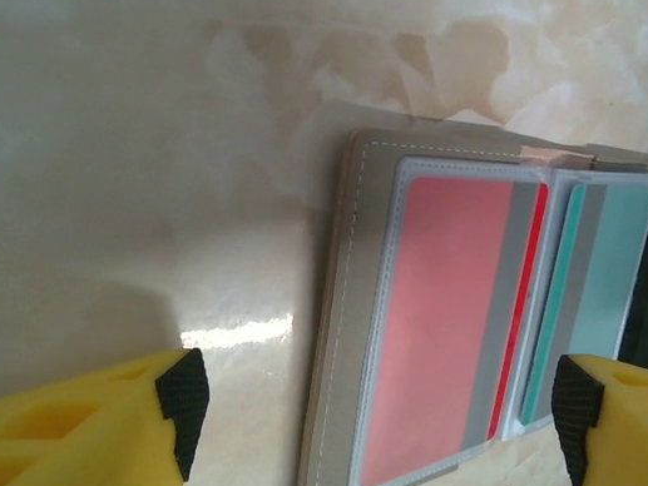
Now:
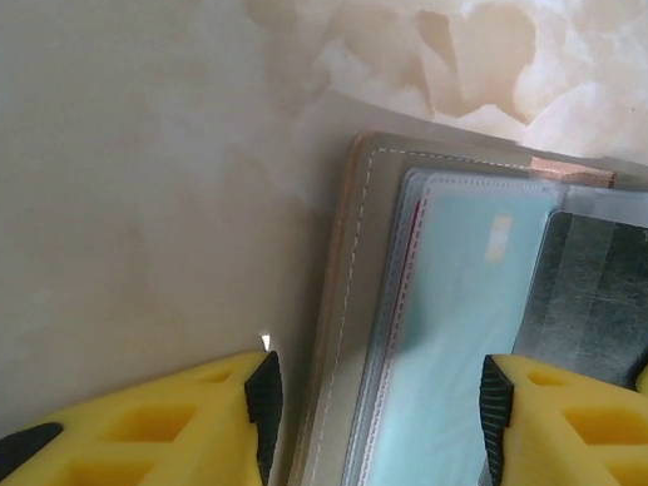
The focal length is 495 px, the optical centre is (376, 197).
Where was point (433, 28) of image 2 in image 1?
[410, 47]
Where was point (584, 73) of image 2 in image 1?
[559, 75]
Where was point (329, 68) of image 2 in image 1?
[319, 89]
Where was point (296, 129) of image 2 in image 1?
[293, 141]
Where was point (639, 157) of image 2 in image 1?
[621, 147]
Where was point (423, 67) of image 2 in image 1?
[402, 81]
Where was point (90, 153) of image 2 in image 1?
[130, 169]
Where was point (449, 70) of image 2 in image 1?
[427, 82]
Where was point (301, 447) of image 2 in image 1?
[309, 407]
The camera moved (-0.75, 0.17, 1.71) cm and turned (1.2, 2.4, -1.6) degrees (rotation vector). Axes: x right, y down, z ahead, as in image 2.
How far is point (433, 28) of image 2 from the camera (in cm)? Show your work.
Match in image 1: (410, 47)
Lens distortion: small
Corrected for the turn = (410, 47) rotated by (-1.2, -2.4, 1.6) degrees = (393, 59)
Parallax in x = 393 - 433 = -40 px
Pixels from centre = 393 - 376 = 17 px
Depth = (focal length · move right - pixels from centre · move ahead) / parallax = (495 · (-0.75) - 17 · 1.71) / (-40) = (-371.25 - 29.07) / (-40) = -400.32 / (-40) = 10.0 cm
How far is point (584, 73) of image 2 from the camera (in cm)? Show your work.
Match in image 1: (559, 75)
Lens distortion: small
Corrected for the turn = (559, 75) rotated by (-1.2, -2.4, 1.6) degrees = (538, 92)
Parallax in x = 538 - 584 = -46 px
Pixels from centre = 538 - 376 = 162 px
Depth = (focal length · move right - pixels from centre · move ahead) / parallax = (495 · (-0.75) - 162 · 1.71) / (-46) = (-371.25 - 277.02) / (-46) = -648.27 / (-46) = 14.1 cm
